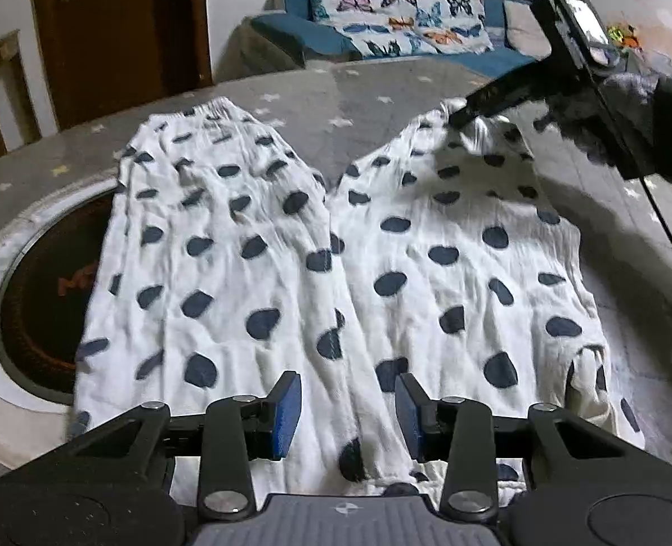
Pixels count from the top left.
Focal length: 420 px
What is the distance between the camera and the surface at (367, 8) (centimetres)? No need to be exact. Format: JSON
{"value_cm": 189}
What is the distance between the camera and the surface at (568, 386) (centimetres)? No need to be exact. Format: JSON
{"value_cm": 19}
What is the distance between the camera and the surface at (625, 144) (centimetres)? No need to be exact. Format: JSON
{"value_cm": 28}
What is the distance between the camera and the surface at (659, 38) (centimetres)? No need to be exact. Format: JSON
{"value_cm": 198}
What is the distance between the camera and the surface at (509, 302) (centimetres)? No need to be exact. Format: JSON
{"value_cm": 25}
